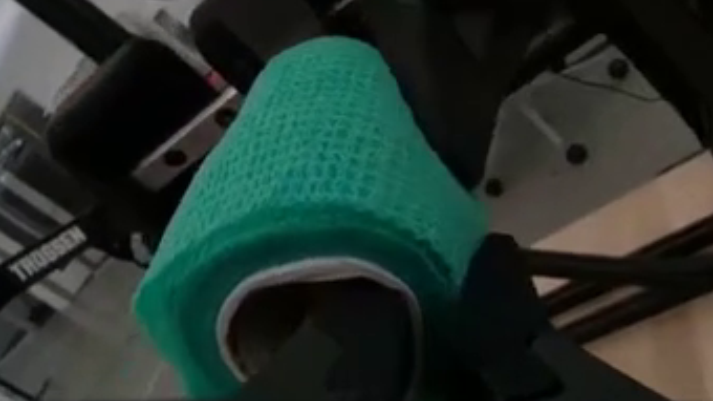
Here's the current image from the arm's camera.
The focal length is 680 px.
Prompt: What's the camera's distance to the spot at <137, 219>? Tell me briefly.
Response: Maybe 19.5cm.

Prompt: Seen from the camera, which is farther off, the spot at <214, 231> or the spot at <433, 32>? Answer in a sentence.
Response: That's the spot at <433, 32>.

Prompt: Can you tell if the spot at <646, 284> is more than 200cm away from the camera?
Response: No

